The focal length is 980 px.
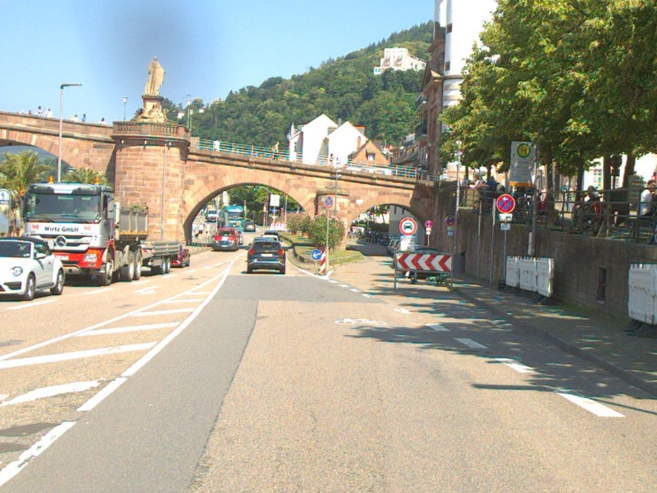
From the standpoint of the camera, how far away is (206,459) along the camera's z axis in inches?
269

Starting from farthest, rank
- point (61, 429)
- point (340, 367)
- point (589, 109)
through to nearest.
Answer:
1. point (589, 109)
2. point (340, 367)
3. point (61, 429)

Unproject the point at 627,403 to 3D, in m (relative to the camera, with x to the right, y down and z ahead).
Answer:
(2.85, 1.43, 9.34)

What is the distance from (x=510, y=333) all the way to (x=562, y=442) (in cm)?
923

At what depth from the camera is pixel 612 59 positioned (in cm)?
1878

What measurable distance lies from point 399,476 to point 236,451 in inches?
51.5

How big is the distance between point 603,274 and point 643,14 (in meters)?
5.72

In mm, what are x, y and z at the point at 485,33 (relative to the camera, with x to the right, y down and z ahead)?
(5353, -6913, 33508)

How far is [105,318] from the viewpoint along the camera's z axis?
17.9m

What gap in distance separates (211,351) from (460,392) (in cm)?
432

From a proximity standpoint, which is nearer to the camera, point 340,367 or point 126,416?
point 126,416

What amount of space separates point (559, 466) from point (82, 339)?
29.9 ft

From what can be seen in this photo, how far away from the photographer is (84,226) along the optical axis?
30617 millimetres

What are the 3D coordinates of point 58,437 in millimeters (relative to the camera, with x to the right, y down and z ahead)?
(-2060, 1385, 7507)

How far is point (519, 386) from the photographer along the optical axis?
10254 mm

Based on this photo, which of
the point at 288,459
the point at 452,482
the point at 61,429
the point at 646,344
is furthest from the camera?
the point at 646,344

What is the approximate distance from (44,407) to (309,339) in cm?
666

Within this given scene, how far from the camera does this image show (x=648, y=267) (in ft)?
52.4

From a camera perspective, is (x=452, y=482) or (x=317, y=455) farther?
(x=317, y=455)

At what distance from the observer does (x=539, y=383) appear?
10461mm

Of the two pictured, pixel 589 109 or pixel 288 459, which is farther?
pixel 589 109

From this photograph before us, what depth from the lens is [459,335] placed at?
51.9 feet

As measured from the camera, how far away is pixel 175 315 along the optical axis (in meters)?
18.7
